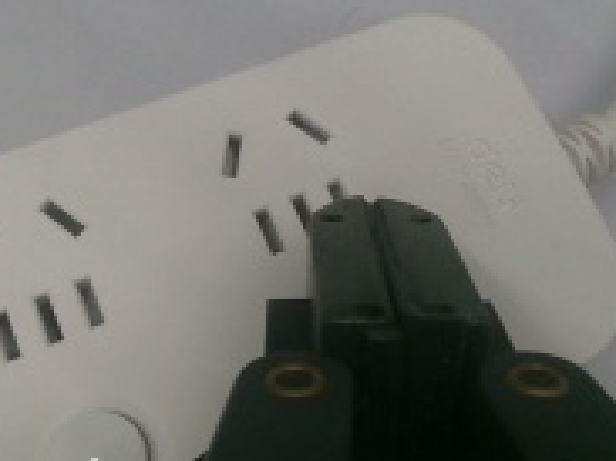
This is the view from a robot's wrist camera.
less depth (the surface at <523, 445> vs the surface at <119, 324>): The surface at <523, 445>
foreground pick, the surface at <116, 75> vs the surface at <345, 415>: The surface at <345, 415>
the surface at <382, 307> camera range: 8 cm
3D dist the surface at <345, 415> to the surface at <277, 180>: 6 cm
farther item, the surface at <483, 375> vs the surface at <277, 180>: The surface at <277, 180>
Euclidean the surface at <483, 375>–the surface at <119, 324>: 6 cm
